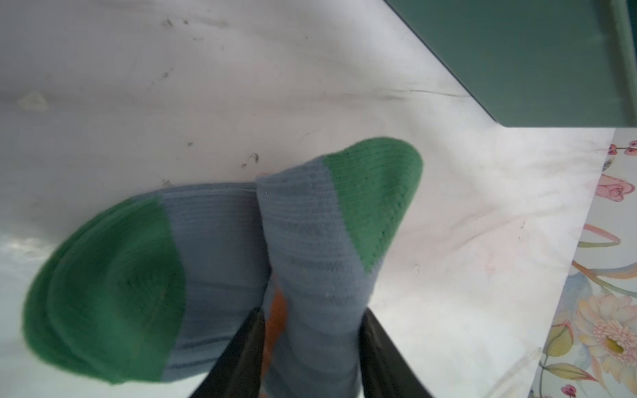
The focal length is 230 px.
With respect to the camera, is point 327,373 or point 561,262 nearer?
point 327,373

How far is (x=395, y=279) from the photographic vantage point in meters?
0.184

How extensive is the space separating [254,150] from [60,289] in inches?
3.33

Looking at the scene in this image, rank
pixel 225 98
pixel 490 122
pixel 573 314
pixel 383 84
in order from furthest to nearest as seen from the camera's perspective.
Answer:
pixel 573 314, pixel 490 122, pixel 383 84, pixel 225 98

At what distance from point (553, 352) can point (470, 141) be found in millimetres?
541

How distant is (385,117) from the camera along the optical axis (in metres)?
0.151

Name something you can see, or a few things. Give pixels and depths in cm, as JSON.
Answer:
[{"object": "ribbed grey-blue socks", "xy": [221, 244], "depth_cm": 10.6}]

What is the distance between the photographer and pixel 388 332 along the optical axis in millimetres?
192

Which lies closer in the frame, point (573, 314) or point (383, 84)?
point (383, 84)

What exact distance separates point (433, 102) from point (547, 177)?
0.264 metres

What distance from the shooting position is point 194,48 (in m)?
0.090

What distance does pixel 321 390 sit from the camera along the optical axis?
0.262 ft

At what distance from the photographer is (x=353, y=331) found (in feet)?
0.266

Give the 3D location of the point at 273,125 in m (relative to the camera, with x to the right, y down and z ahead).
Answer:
(-0.023, -0.035, 0.113)

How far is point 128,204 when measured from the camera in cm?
8.6

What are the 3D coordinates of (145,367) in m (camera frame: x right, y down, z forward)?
(-0.072, 0.066, 0.096)

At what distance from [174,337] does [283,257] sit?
0.210ft

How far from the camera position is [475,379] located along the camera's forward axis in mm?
299
